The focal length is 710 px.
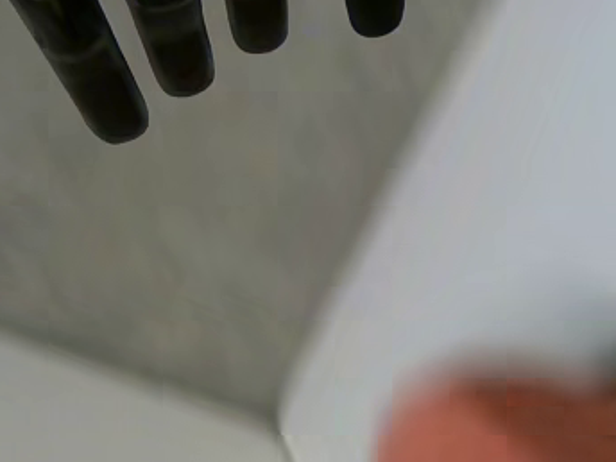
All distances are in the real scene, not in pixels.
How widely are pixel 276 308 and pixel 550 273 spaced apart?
1.104 feet

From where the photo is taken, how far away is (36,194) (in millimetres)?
621

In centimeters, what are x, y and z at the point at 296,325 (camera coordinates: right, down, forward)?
(-1.1, 9.4, 70.1)

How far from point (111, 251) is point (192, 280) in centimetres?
7.4

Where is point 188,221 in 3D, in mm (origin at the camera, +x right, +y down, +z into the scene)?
(-105, -8, 655)

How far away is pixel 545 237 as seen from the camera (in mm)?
430

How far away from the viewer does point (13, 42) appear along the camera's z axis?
1.949 ft

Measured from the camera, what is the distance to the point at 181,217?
25.72 inches

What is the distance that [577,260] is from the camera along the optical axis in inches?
15.49

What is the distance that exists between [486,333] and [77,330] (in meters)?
0.38

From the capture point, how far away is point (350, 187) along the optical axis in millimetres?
683

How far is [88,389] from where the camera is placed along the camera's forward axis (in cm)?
60.7

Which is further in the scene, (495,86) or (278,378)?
(278,378)

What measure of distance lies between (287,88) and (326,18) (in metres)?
0.07

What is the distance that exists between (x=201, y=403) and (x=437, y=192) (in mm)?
302

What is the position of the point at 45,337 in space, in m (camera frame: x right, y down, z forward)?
(-0.231, 0.096, 0.647)

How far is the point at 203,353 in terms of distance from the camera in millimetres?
685

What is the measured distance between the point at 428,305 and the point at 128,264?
0.28m

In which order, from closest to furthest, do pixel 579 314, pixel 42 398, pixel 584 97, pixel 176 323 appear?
pixel 579 314, pixel 584 97, pixel 42 398, pixel 176 323

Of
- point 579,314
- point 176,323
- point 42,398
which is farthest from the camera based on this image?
point 176,323

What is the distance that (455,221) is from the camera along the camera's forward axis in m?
0.55

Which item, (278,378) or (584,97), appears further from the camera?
(278,378)

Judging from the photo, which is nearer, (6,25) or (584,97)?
(584,97)
